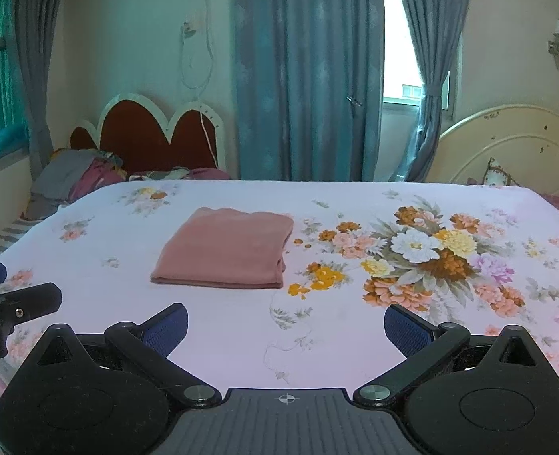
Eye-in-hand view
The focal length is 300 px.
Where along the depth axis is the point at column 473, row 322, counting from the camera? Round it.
Maybe 0.40 meters.
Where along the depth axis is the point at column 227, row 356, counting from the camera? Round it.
Maybe 0.38 meters.
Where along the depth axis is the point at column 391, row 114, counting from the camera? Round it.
Maybe 1.58 meters.
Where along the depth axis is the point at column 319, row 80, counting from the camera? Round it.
Maybe 1.49 meters.
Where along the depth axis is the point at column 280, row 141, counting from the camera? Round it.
Maybe 1.69 meters.
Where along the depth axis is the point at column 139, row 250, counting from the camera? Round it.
Maybe 0.62 meters.
